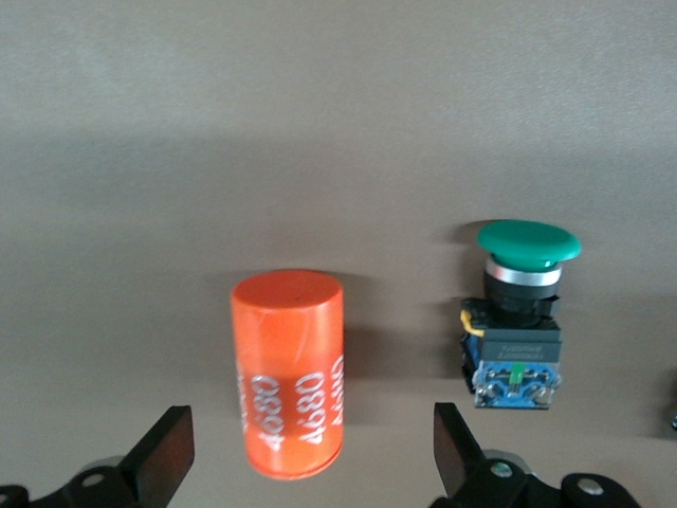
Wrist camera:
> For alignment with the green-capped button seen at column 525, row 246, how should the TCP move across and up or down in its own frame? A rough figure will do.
8cm to the right / 7cm up
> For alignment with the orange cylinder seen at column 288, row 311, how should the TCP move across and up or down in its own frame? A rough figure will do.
1cm to the left / 4cm up
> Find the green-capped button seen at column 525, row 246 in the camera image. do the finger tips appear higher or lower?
Lower
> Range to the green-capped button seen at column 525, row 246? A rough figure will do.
Approx. 16cm
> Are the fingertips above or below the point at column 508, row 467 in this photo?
Above
